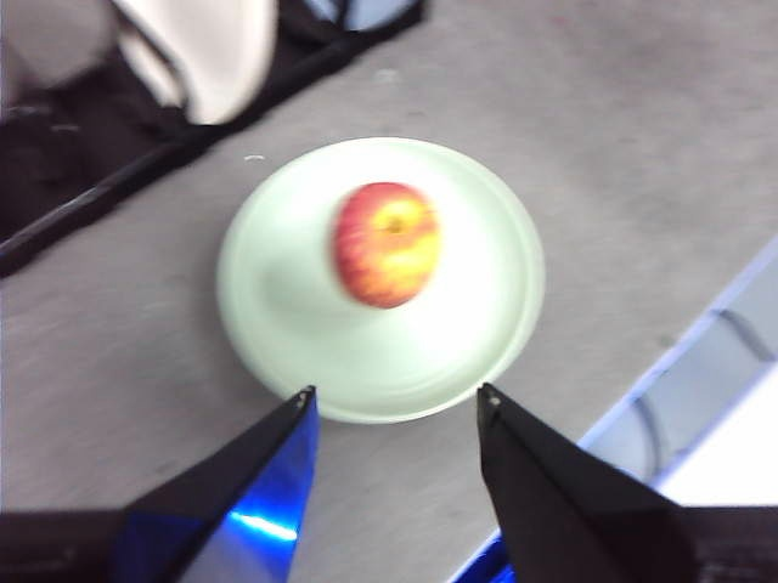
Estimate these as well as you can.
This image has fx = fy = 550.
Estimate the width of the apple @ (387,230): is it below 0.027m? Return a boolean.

False

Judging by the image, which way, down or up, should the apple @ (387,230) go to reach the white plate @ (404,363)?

Down

